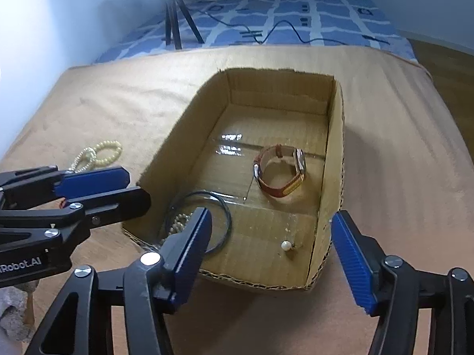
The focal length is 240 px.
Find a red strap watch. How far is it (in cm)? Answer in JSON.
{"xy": [270, 152], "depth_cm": 28.2}
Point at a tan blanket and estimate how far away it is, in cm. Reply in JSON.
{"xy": [413, 191], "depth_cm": 24.9}
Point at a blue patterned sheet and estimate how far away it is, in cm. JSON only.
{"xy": [338, 13], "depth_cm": 74.9}
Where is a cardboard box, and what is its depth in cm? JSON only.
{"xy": [241, 111], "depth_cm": 35.5}
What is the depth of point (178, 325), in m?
0.170
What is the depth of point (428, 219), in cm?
22.3
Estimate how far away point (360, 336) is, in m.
0.155
